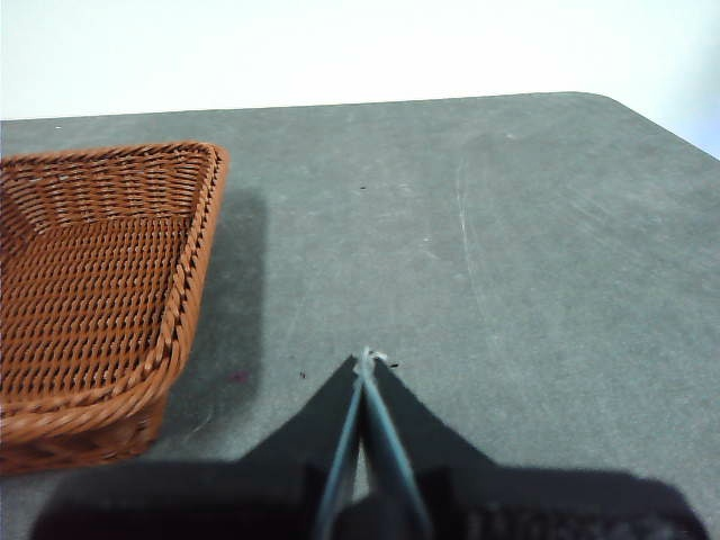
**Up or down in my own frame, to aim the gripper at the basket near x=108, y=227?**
down

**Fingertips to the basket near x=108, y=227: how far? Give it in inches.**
13.9 inches

